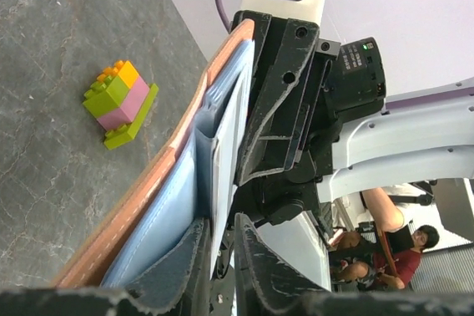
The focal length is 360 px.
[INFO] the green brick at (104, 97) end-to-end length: 44 mm
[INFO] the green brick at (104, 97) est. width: 27 mm
